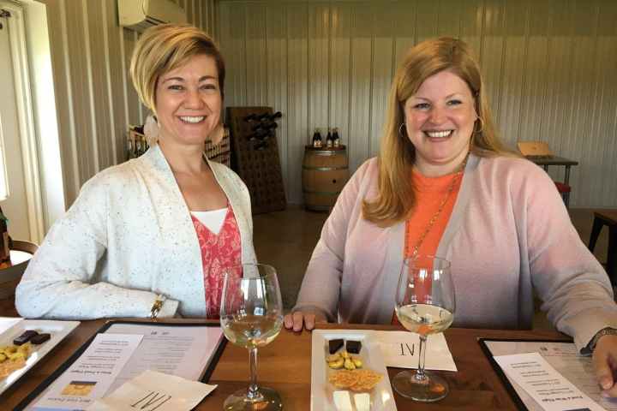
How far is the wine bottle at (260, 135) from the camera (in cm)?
655.1
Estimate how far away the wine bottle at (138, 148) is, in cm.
379.7
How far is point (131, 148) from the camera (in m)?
3.920
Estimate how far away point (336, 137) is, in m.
6.758
